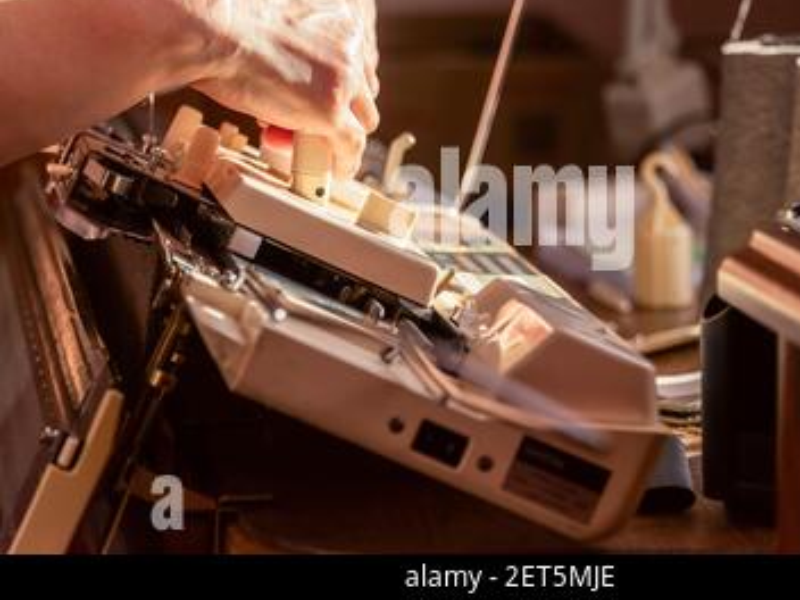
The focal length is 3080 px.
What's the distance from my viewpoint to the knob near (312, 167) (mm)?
The knob near (312, 167) sits about 1629 mm away.

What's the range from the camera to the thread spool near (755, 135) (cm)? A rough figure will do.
About 199 cm from the camera.

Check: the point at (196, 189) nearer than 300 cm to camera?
yes

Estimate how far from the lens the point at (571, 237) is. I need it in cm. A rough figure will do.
The point at (571, 237) sits about 236 cm away.

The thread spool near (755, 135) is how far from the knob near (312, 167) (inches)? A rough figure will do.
Roughly 18 in in a straight line.

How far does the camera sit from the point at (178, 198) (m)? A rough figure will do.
The depth is 1.58 m.

